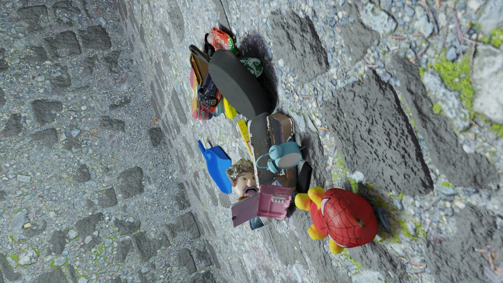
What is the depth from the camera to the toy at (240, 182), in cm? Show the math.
Opposite edges: (236, 162), (251, 195)
True size parallel to the image plane ≈ 12.1 cm
Apparent size = sqrt((251 - 236)^2 + (195 - 162)^2) = 36 px
Focal length ≈ 360 px
Distance from the camera = focal length * true size / apparent size = 360 * 12.1 / 36 = 121.0 cm
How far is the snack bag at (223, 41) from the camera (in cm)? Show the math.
Opposite edges: (207, 35), (239, 53)
True size parallel to the image plane ≈ 11.2 cm
Apparent size = sqrt((239 - 207)^2 + (53 - 35)^2) = 37 px
Distance from the camera = focal length * true size / apparent size = 360 * 11.2 / 37 = 109.0 cm
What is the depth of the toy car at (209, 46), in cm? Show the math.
Opposite edges: (204, 35), (212, 55)
True size parallel to the image plane ≈ 7.1 cm
Apparent size = sqrt((212 - 204)^2 + (55 - 35)^2) = 22 px
Distance from the camera = focal length * true size / apparent size = 360 * 7.1 / 22 = 116.2 cm
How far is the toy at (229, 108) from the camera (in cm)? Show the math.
Opposite edges: (222, 98), (236, 114)
True size parallel to the image plane ≈ 6.9 cm
Apparent size = sqrt((236 - 222)^2 + (114 - 98)^2) = 21 px
Distance from the camera = focal length * true size / apparent size = 360 * 6.9 / 21 = 118.3 cm
